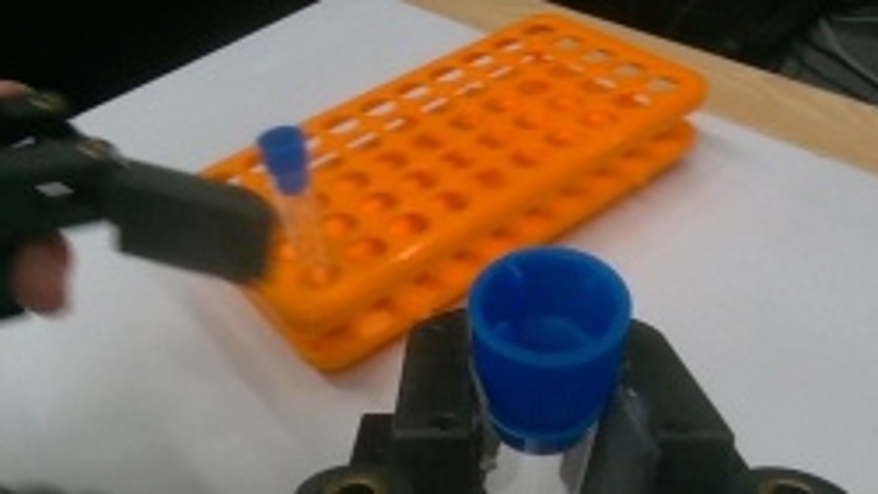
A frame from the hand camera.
To fit around the blue cap at 550,296, the fingers should spread 15 mm.
At full length, the blue cap at 550,296 measures close to 22 mm.
For the blue cap at 550,296 versus the orange rack at 498,145, closer to the camera is the blue cap.
